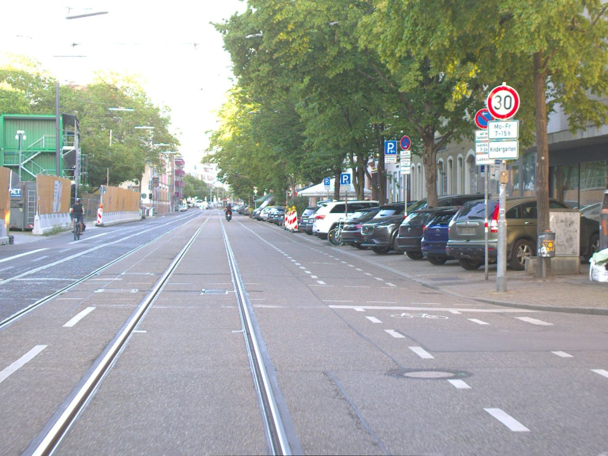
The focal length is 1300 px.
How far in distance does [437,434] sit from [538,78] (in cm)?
1844

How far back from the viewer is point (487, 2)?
25814mm

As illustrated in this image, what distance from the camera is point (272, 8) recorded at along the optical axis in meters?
35.7

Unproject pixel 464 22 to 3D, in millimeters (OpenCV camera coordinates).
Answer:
(2934, -3732, 23818)

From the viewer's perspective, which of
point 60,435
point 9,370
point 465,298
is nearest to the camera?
point 60,435

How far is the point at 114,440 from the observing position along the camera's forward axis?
27.3ft

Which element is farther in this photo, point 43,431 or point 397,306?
point 397,306

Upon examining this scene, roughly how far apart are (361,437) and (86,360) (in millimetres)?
4706

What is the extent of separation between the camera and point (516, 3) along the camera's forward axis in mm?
23026

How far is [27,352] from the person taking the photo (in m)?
13.2

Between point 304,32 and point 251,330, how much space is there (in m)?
20.7

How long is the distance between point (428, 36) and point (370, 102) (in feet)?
61.5

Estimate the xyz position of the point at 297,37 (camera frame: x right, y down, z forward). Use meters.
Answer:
(-0.18, -5.10, 35.06)

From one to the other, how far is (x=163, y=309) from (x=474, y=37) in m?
11.0

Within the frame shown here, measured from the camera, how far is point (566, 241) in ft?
80.0

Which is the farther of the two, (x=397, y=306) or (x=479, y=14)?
(x=479, y=14)

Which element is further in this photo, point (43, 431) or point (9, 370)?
point (9, 370)

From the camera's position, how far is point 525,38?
24294 mm

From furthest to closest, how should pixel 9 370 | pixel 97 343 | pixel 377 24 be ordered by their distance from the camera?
pixel 377 24 → pixel 97 343 → pixel 9 370

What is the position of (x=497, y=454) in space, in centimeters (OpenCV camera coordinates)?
(119, 138, 799)

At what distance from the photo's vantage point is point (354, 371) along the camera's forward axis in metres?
12.0

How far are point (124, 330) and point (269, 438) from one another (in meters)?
7.39

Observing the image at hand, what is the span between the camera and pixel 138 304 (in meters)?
19.5
